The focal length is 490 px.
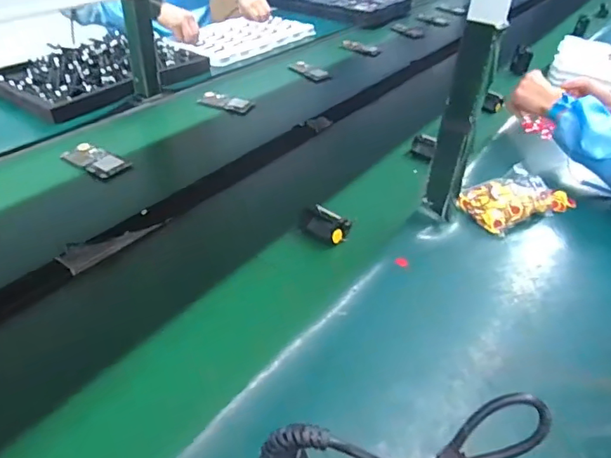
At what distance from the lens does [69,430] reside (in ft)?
1.634

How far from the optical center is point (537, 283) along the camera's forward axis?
2.323 feet

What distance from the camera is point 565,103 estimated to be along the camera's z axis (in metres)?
0.903

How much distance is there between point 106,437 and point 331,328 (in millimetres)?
274

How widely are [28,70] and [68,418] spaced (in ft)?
2.667

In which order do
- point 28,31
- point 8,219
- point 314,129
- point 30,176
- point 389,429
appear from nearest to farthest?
point 389,429, point 8,219, point 30,176, point 314,129, point 28,31

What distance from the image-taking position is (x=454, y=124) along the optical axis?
2.268 feet

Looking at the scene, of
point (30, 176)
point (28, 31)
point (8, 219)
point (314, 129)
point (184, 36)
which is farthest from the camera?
point (184, 36)

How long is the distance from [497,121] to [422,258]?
0.557 meters

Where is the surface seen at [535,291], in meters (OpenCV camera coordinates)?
(0.328, 0.089, 0.698)

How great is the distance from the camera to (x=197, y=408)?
1.944 feet

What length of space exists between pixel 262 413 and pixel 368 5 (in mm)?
1510

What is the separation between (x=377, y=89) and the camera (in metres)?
1.177

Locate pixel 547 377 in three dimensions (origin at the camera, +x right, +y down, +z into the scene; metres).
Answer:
(0.281, 0.173, 0.567)

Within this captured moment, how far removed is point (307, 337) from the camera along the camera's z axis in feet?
1.891

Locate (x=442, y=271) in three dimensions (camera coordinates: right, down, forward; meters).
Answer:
(0.198, 0.062, 0.708)

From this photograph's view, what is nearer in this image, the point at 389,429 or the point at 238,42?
the point at 389,429

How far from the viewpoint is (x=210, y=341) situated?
624 millimetres

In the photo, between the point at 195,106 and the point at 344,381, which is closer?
the point at 344,381

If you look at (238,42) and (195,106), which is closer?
(195,106)

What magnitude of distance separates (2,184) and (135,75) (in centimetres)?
37.0

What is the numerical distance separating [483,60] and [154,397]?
1.892 feet

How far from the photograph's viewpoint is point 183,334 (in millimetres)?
610
